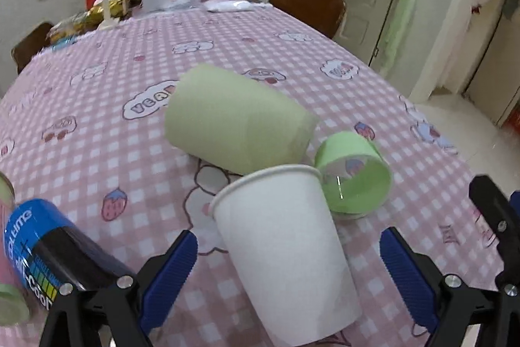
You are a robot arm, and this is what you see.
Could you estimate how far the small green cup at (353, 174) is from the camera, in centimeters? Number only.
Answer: 22.6
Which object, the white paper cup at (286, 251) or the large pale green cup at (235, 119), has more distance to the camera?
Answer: large pale green cup
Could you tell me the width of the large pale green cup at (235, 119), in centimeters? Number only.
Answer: 7.2
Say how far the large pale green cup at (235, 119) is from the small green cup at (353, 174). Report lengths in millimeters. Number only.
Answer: 128
